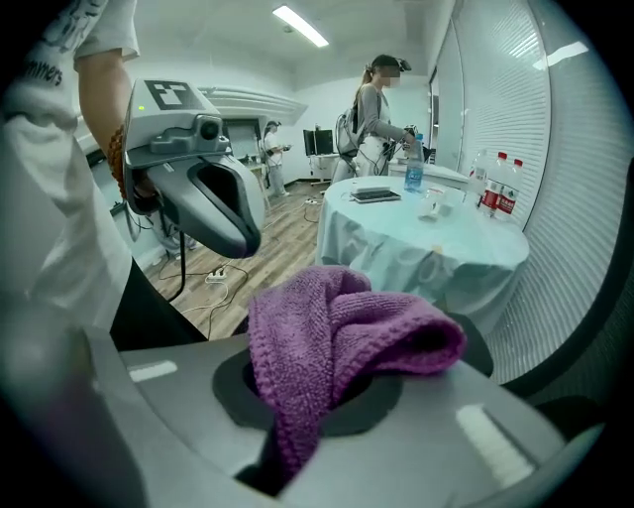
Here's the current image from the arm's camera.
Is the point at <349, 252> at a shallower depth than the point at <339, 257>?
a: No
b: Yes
b
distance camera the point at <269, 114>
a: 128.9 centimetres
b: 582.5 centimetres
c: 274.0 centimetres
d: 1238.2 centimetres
c
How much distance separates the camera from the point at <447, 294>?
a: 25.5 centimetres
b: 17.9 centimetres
a
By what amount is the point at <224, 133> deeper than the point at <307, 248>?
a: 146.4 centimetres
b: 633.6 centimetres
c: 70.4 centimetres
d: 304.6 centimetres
c
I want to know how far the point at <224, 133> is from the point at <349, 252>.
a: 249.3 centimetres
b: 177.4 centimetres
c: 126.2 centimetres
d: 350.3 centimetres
d
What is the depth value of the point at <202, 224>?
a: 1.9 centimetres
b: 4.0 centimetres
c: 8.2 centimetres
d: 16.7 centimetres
c
